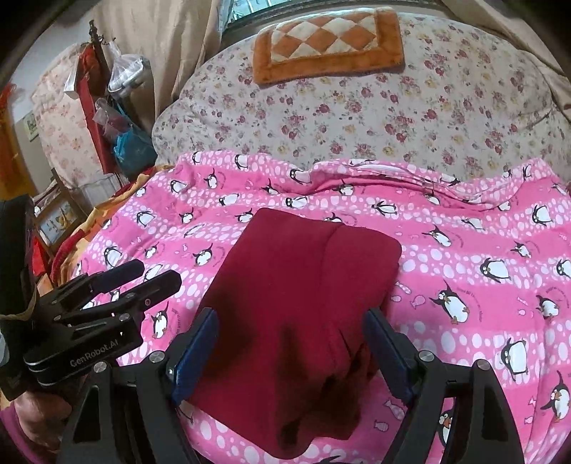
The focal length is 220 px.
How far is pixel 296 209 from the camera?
44.9 centimetres

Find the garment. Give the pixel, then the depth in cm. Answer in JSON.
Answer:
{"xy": [303, 285], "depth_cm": 20.4}

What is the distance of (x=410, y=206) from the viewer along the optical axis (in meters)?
0.37

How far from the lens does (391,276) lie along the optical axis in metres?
0.18

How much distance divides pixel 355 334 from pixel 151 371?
139mm

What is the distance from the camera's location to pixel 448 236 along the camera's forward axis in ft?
0.95

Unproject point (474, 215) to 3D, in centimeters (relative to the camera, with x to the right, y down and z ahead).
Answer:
(37.7, -7.6, 32.1)

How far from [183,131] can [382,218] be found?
28.92 inches

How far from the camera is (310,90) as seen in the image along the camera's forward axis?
0.43 m

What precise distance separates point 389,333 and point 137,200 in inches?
25.55

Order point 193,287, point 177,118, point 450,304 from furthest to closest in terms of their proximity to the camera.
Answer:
1. point 177,118
2. point 193,287
3. point 450,304

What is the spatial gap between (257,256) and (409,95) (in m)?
0.48

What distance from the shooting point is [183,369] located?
0.07 m

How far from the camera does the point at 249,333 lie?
0.19 m

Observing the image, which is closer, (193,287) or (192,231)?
(193,287)

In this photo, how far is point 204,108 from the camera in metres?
0.58

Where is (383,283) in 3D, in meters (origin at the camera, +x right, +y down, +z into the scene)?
(0.084, 0.027, 0.178)

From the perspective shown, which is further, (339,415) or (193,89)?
(193,89)

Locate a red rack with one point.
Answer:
[95,122]
